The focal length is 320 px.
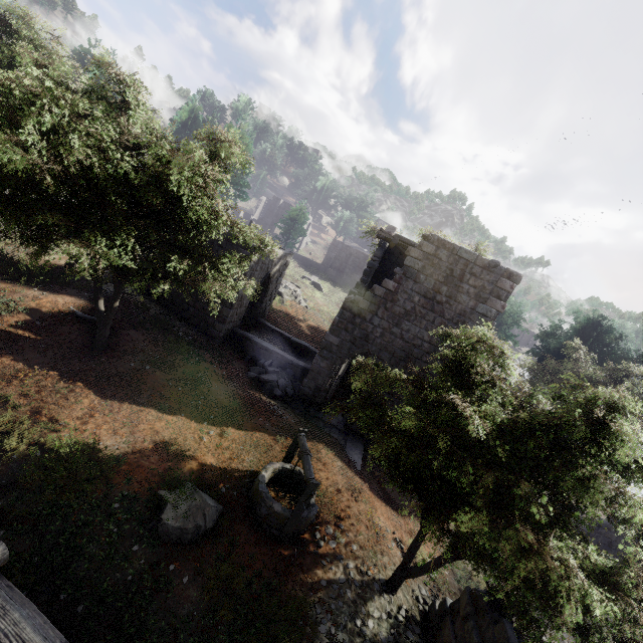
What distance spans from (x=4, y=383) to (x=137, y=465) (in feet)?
14.4

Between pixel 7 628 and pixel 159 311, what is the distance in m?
12.6

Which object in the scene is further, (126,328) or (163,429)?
(126,328)

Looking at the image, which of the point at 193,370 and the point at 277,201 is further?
the point at 277,201

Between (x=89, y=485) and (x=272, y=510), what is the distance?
434 cm

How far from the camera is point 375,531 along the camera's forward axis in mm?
10547

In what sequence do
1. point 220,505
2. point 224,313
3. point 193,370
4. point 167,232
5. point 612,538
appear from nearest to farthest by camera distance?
point 220,505 < point 167,232 < point 193,370 < point 224,313 < point 612,538

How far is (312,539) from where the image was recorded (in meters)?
9.09

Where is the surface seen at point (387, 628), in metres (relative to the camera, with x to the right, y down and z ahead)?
(1.63, 7.58, 7.94)

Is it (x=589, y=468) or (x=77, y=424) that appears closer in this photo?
(x=589, y=468)

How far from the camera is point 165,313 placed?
15.3m

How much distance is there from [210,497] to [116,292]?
23.2ft

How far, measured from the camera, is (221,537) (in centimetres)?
809

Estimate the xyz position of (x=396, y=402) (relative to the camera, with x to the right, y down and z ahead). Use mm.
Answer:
(3416, 3691, 14672)

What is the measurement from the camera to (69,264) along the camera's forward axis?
15.3 meters

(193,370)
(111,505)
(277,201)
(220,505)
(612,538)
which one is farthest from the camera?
(277,201)

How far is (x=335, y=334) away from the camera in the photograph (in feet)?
48.5

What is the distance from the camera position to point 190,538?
7523 millimetres

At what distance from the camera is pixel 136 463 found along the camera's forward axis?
8.39 m

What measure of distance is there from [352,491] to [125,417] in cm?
778

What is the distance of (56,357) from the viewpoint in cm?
1032

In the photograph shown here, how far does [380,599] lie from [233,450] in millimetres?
5774

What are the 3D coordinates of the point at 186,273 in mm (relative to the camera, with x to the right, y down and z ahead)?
(-4187, -1479, 9961)
